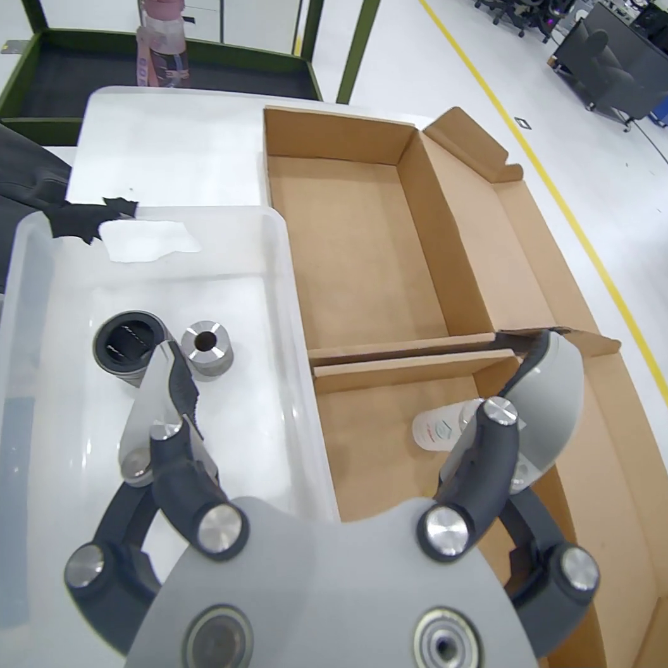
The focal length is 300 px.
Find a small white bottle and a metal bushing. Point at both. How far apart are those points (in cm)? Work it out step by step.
Small white bottle: at (437, 430), depth ≈ 27.0 cm
Metal bushing: at (125, 341), depth ≈ 24.7 cm
Offset across the image ≈ 27.8 cm
Depth offset = 27.0 - 24.7 = 2.3 cm
Total distance = sqrt(offset across the image^2 + depth offset^2) = sqrt(27.8^2 + 2.3^2) = 27.9 cm
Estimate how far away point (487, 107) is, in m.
1.91
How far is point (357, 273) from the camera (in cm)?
37.9
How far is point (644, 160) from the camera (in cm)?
246.9
